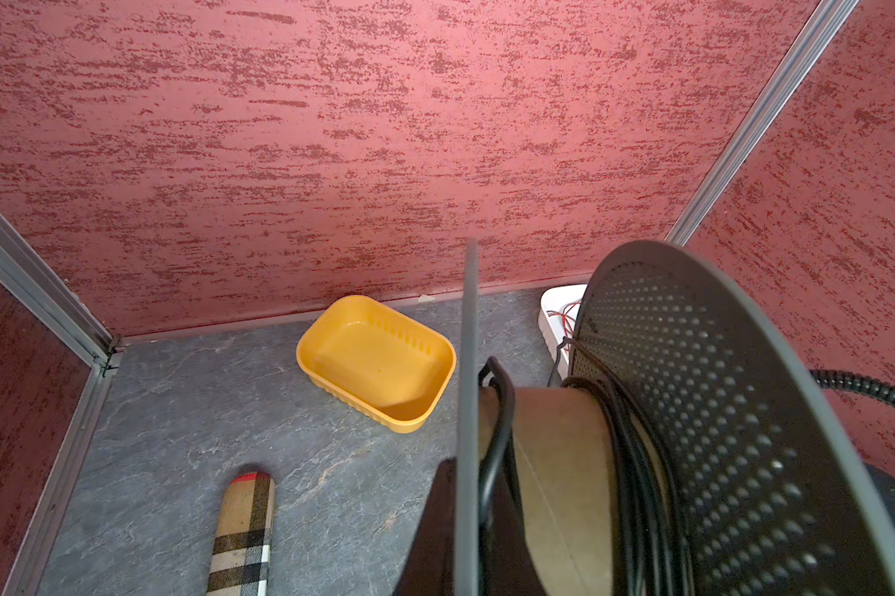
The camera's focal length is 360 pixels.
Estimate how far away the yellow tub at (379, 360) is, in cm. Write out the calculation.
Actual size ≈ 24.7 cm
Edges: (314, 323), (440, 396)
Size in pixels = √((440 - 314)² + (396 - 323)²) = 146 px
Distance = focal length × actual size / size in pixels = 360 × 24.7 / 146 = 60.9 cm
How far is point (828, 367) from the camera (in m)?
0.651
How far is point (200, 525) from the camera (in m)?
0.469
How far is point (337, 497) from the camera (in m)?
0.513
